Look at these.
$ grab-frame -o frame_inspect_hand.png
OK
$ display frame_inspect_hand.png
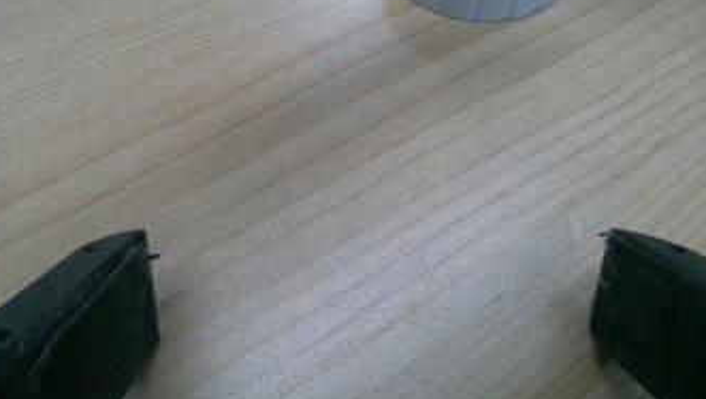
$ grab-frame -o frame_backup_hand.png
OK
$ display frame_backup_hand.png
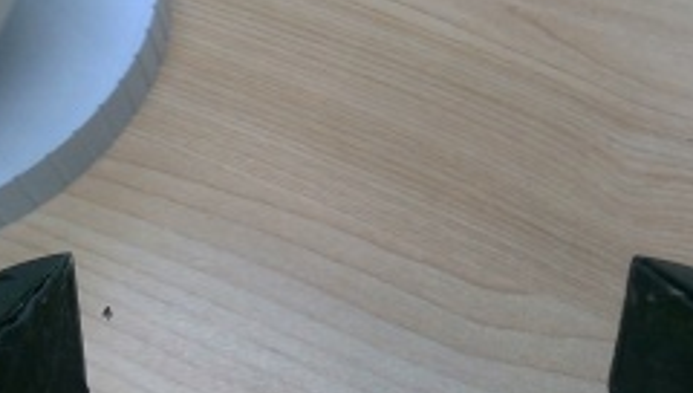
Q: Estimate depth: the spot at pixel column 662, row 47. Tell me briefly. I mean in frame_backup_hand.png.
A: Estimated at 20.9 cm.
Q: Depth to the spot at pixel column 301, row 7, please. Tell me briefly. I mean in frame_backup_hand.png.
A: 21.2 cm.
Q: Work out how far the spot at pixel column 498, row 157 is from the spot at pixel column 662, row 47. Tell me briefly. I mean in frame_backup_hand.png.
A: About 7.0 cm.
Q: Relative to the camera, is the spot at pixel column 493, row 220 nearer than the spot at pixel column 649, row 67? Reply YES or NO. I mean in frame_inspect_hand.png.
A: YES.
